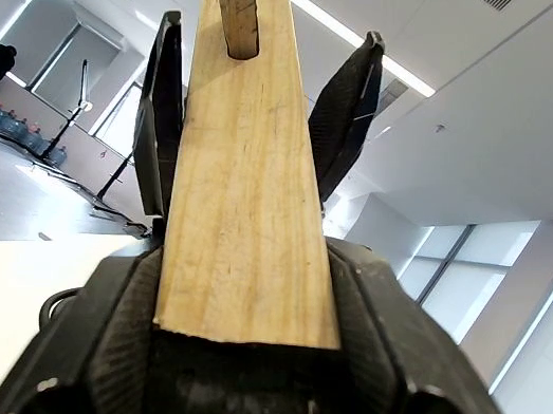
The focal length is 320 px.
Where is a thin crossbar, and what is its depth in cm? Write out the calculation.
Location: (235, 5)
Edge pixels: (221, 9), (256, 7)
Span in the image = √((256 − 221)² + (9 − 7)²) = 35 px
Actual span ≈ 1.2 cm
Depth = focal length × actual span / span in the image = 320 × 1.2 / 35 = 11.0 cm
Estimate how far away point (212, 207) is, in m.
0.088
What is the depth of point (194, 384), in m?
0.070
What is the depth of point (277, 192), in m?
0.089
